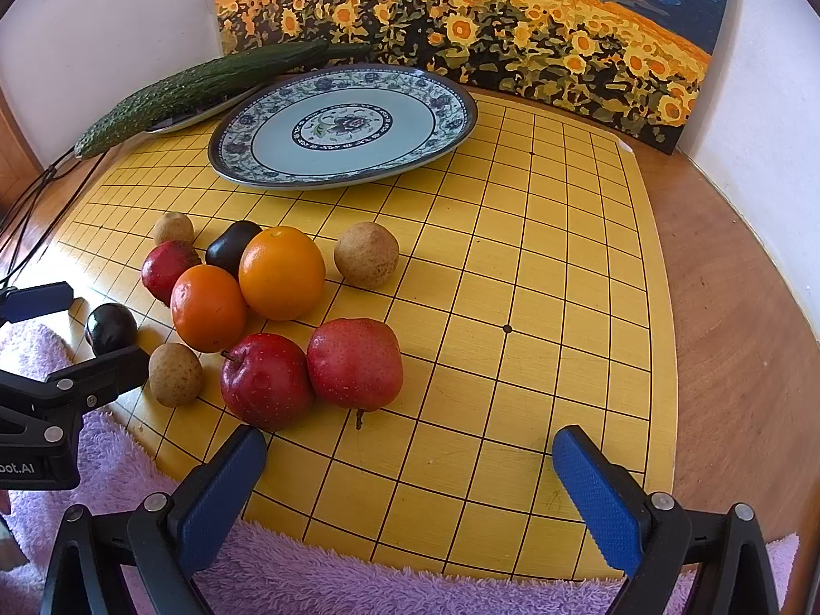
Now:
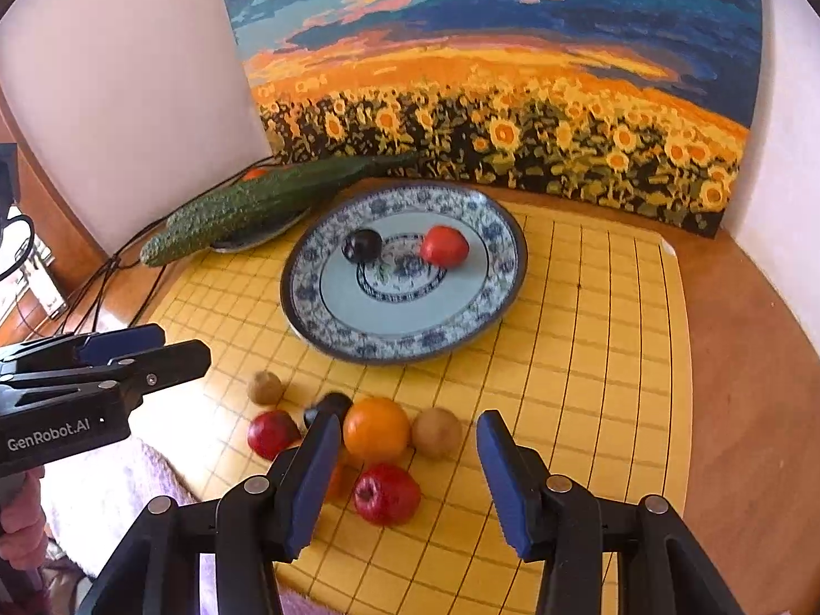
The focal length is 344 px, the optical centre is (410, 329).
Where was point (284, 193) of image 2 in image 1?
[229, 68]
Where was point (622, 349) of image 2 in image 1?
[582, 209]
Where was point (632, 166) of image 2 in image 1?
[590, 70]
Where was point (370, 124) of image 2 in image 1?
[326, 19]
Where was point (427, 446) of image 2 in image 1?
[354, 260]
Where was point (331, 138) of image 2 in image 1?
[285, 34]
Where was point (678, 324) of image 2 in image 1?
[641, 203]
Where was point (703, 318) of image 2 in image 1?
[665, 207]
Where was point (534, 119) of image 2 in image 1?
[493, 17]
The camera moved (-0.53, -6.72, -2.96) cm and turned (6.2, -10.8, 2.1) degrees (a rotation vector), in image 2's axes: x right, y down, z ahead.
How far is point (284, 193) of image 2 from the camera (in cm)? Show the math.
Match in image 1: (229, 68)
Lens distortion: too large to triangulate
Estimated depth ≈ 26.5 cm
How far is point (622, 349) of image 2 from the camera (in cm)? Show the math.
Match in image 1: (582, 209)
Lens distortion: too large to triangulate
Estimated depth ≈ 18.3 cm
